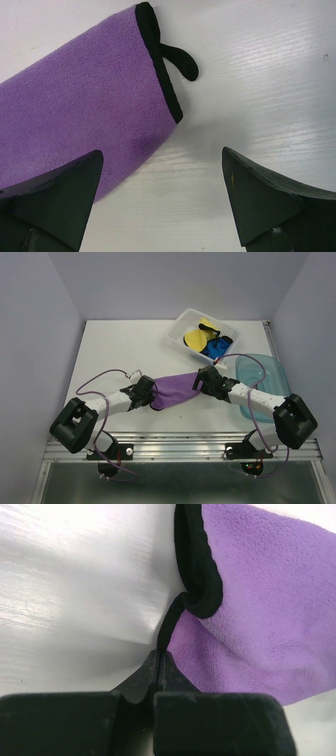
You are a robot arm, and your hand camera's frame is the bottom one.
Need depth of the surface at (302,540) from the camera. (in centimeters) 14.6 cm
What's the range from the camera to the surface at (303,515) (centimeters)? 15.2 cm
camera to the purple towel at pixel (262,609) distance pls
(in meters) 0.153 m
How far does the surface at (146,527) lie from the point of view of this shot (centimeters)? 11.8 cm
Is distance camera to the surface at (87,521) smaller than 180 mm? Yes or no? Yes
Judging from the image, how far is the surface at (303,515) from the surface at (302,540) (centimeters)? 2.3 cm
